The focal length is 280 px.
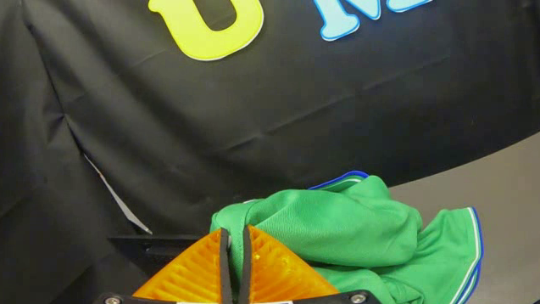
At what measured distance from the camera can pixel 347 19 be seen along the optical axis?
661 millimetres

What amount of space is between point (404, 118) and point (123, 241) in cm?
80.4

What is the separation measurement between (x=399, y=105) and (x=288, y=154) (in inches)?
14.67

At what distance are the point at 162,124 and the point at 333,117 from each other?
522mm

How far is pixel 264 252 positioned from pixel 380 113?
73.5 cm

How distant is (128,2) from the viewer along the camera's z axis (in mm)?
664

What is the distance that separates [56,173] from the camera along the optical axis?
697mm

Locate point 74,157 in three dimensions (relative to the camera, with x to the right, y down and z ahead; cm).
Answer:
(-64.6, 4.6, 76.4)

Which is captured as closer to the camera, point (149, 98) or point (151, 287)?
point (151, 287)

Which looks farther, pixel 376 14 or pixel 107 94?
pixel 107 94

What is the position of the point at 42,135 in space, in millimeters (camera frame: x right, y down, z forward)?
(-729, -30, 680)

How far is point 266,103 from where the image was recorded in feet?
2.575

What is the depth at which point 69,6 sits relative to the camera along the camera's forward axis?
2.103ft

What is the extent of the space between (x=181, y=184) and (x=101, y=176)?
29.7 centimetres

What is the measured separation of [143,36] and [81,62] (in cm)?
24.6

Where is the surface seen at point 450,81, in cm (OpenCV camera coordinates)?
(55.1, -21.2, 68.4)

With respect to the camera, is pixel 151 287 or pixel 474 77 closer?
pixel 151 287

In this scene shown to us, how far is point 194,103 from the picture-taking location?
2.585 ft

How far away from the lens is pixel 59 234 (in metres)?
0.652

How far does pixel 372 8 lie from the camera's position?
0.628 meters

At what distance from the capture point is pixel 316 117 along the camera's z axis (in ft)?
2.594
